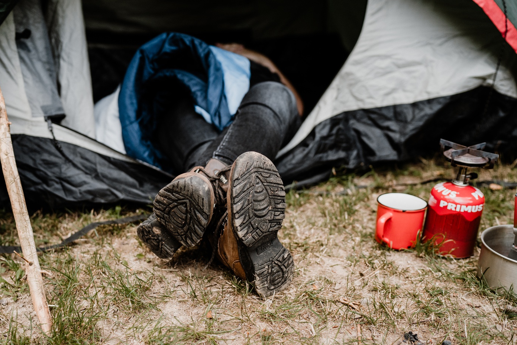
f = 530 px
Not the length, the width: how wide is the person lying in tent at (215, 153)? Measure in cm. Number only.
37.8
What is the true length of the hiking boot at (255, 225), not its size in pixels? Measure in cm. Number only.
27.2
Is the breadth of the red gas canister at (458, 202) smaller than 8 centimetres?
No
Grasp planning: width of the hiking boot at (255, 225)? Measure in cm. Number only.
12.3
